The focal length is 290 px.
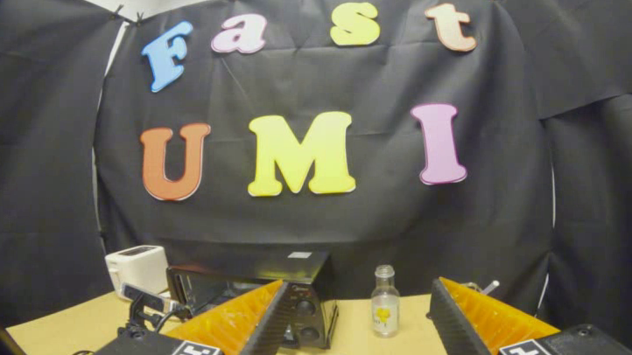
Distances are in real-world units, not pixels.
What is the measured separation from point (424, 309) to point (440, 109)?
75.0 cm

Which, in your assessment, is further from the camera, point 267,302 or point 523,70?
point 523,70

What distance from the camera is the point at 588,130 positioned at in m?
0.564

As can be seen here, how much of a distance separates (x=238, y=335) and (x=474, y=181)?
3.150 feet

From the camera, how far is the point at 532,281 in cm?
76.7

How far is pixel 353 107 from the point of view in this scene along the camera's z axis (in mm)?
952

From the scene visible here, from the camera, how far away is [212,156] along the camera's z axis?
0.969 metres

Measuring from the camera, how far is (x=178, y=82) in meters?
1.013

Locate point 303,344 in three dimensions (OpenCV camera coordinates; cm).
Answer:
(-4.0, 38.7, 48.1)

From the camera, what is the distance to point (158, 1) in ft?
4.128

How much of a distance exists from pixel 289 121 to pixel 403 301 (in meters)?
0.770

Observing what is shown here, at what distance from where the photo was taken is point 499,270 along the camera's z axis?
804 mm

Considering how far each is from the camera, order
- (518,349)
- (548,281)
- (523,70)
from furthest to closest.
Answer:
(523,70)
(548,281)
(518,349)

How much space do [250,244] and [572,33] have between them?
1.422m

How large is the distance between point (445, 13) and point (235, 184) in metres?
1.181

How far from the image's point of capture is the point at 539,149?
2.661 feet

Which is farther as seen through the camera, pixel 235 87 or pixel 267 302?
pixel 235 87

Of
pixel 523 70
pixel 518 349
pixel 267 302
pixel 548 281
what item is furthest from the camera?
pixel 523 70

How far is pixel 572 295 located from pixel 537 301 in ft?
0.648

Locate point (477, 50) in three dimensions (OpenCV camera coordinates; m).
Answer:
(0.635, -0.597, 0.893)

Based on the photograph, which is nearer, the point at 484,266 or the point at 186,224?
the point at 484,266

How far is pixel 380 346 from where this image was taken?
49.4cm

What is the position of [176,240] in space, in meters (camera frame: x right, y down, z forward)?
(-0.535, 0.263, 0.946)
